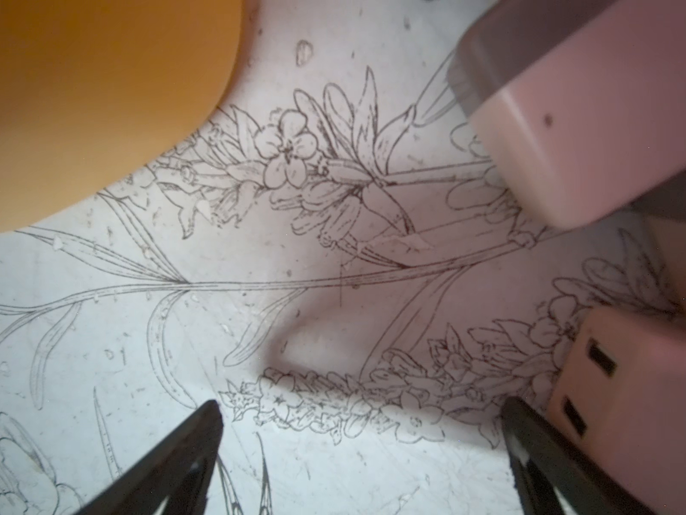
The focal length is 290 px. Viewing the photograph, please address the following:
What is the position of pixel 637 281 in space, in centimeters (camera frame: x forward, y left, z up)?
(7.7, -8.4, -0.6)

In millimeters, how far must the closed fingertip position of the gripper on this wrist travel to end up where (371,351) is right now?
20

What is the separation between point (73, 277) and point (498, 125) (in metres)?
0.16

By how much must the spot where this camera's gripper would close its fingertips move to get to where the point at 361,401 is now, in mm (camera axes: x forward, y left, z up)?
(11, 0, 0)

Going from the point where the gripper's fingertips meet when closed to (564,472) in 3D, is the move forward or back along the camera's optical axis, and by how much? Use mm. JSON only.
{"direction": "back", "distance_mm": 30}

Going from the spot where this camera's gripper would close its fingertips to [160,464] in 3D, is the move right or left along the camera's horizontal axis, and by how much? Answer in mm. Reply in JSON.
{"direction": "left", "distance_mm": 51}

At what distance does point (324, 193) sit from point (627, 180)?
7.4 cm

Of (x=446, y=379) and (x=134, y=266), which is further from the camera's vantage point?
(x=134, y=266)

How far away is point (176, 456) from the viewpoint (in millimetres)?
78

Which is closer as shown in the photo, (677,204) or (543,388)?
(677,204)

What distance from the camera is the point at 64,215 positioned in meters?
0.12

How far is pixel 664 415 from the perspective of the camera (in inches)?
2.32

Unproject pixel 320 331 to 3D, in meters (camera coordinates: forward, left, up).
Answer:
(0.105, 0.008, -0.025)

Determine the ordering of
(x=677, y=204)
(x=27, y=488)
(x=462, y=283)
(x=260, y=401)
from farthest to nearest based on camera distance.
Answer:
(x=27, y=488) → (x=260, y=401) → (x=462, y=283) → (x=677, y=204)

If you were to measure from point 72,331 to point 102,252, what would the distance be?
0.04 metres

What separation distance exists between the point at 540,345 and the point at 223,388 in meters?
0.12

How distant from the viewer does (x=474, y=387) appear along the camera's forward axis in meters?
0.10

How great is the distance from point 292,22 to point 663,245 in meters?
0.12

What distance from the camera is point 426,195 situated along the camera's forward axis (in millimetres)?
86

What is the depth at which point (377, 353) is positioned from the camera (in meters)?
0.10

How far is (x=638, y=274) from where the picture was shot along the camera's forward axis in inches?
3.01

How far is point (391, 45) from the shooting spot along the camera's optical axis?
3.15 inches

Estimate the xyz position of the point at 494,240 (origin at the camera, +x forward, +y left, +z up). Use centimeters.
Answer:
(8.4, -4.6, 0.5)

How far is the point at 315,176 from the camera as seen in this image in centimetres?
9.3

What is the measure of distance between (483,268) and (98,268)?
0.478 ft

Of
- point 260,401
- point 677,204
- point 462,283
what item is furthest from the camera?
point 260,401
